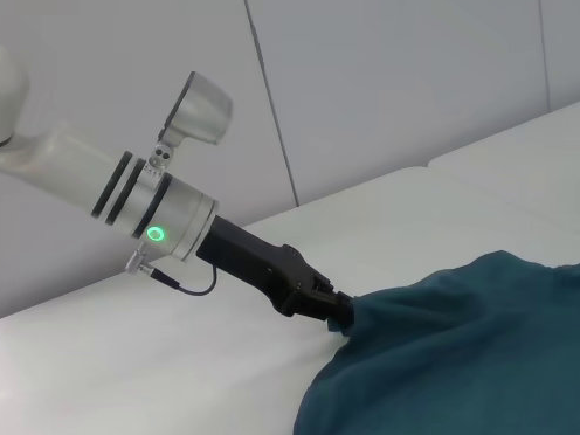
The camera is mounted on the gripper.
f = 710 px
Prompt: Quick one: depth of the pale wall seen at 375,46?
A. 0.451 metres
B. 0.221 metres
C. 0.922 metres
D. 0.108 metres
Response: C

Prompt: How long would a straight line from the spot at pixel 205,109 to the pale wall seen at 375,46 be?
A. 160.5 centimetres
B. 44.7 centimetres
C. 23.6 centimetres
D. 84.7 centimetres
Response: B

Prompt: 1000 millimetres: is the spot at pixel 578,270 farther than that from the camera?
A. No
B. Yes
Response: A

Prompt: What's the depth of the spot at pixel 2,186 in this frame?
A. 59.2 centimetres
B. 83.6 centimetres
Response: B

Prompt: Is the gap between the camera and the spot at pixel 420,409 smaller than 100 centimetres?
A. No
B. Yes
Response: B

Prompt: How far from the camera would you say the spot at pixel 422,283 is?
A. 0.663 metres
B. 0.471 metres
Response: A

